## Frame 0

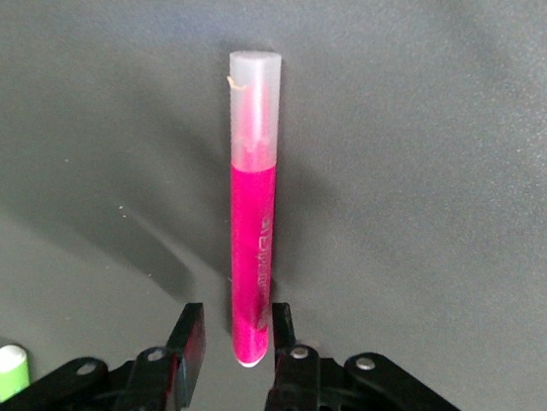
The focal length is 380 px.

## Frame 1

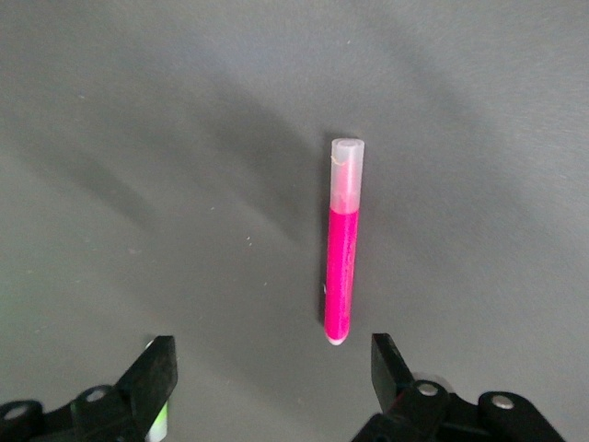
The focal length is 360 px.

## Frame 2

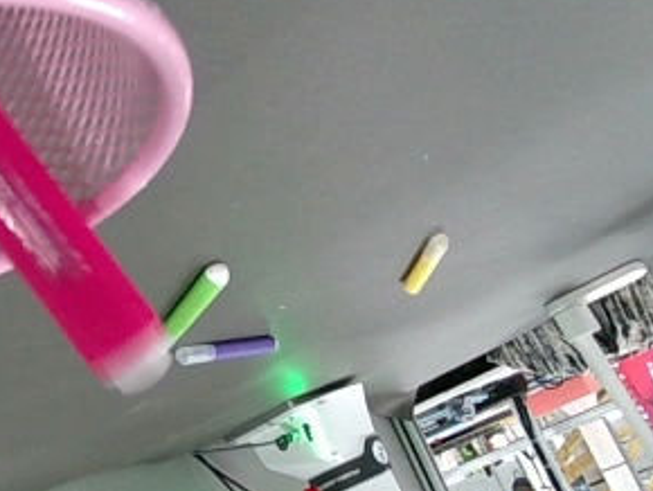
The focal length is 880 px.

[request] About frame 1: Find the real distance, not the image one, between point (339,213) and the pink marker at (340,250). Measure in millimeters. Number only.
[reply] 23
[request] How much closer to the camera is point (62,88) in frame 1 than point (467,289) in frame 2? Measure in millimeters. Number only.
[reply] 859
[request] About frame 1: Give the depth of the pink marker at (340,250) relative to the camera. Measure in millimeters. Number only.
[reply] 200
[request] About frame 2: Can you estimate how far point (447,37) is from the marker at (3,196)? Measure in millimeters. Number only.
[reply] 305
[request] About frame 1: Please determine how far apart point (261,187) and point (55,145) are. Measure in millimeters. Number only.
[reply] 124
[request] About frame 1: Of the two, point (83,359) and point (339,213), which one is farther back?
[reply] point (83,359)
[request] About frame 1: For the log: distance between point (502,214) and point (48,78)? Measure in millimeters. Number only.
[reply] 249
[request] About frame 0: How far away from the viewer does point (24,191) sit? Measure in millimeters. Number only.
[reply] 160
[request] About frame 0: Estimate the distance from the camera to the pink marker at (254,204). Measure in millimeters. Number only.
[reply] 134
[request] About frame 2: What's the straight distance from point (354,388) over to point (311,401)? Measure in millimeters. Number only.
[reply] 83
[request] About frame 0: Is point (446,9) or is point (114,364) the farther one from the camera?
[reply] point (114,364)
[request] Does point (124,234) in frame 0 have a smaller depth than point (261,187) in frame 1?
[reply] Yes
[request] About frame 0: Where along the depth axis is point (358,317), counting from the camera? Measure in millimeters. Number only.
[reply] 167
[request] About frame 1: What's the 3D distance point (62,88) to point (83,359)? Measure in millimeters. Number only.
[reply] 234
